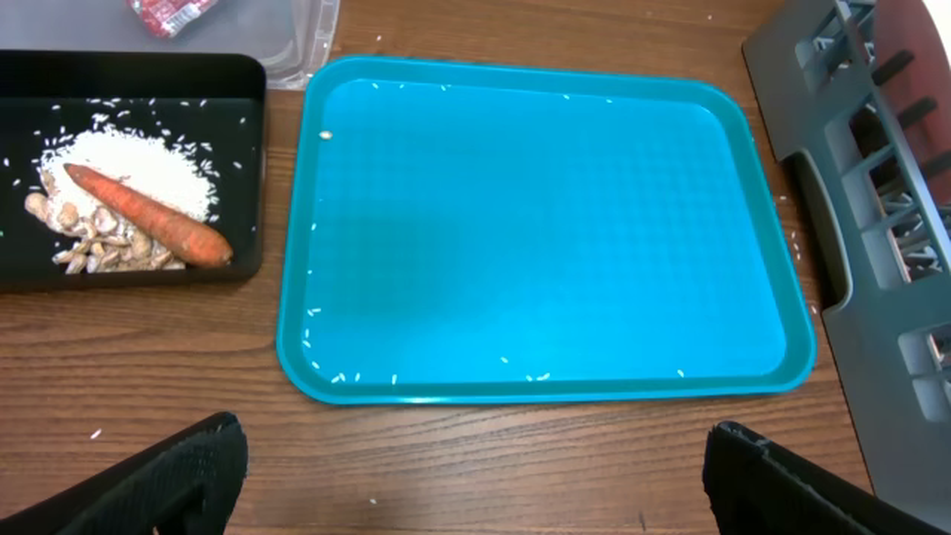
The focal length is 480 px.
need width of the teal tray @ 537,260
A) 20.8cm B) 58.1cm C) 29.3cm D) 41.2cm
Answer:
D
I want the one farther from the camera, the teal tray @ 537,260 or the carrot.
A) the carrot B) the teal tray
Answer:
B
